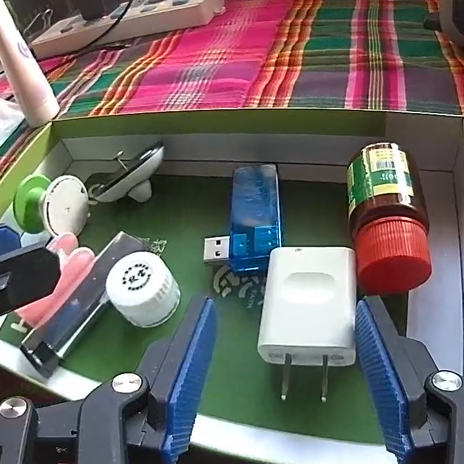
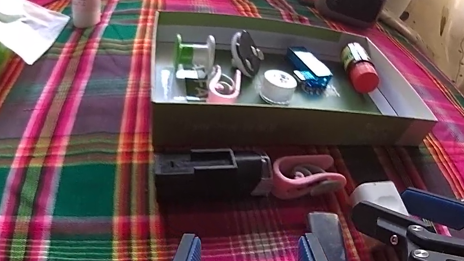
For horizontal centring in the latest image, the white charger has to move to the left.
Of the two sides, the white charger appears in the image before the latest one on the right.
